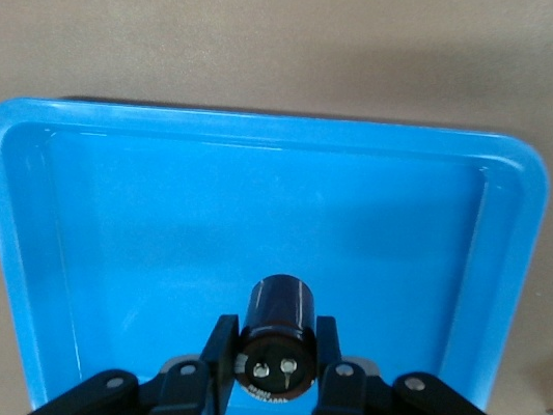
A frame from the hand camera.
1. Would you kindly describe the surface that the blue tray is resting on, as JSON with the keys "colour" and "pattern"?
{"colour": "beige", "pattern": "plain"}
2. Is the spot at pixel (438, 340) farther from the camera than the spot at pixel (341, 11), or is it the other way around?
the spot at pixel (438, 340)
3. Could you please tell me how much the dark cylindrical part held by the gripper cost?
I can't tell its price from the photo.
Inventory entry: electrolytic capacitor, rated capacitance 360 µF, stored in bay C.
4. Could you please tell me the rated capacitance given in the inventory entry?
360 µF
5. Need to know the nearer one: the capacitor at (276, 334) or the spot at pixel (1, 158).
the capacitor at (276, 334)
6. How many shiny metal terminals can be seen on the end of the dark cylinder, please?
Two terminals
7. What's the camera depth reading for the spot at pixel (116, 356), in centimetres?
32.9 centimeters
